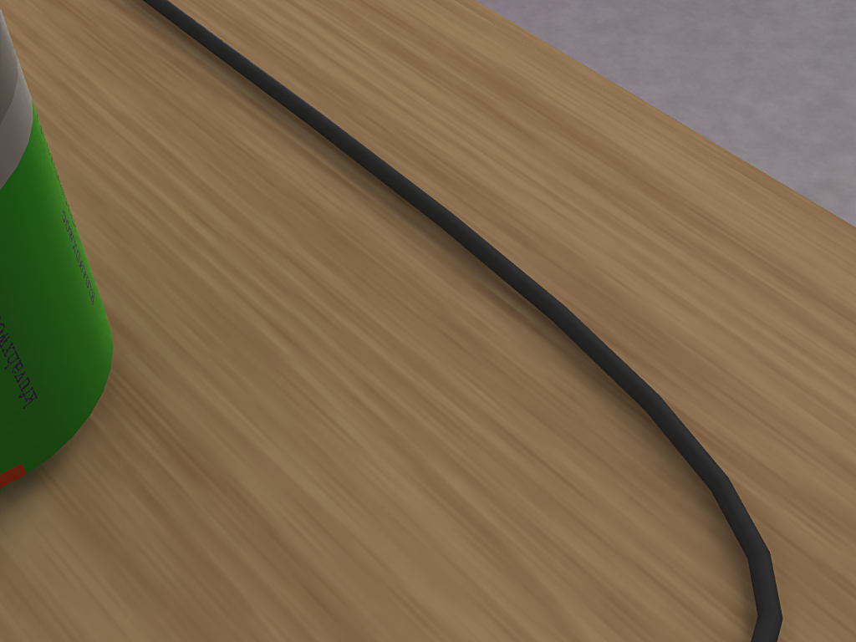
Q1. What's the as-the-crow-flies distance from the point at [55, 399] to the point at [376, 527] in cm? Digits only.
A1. 6.0

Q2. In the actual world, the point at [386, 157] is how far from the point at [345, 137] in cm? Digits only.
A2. 1.0

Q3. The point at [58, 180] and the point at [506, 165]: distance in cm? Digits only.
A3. 10.7

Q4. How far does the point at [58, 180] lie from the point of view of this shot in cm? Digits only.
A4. 19.2

